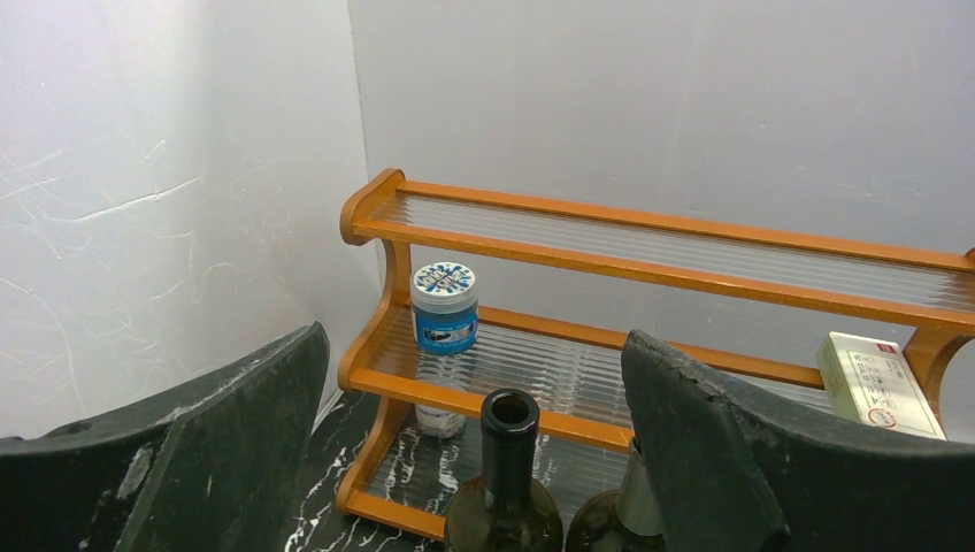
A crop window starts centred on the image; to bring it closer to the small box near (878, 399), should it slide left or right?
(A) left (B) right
B
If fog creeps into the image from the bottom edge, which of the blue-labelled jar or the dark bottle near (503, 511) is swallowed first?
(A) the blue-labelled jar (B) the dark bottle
B
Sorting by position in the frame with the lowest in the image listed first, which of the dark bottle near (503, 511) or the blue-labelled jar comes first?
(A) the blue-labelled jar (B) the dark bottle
B
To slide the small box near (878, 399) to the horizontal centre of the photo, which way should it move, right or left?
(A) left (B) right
A
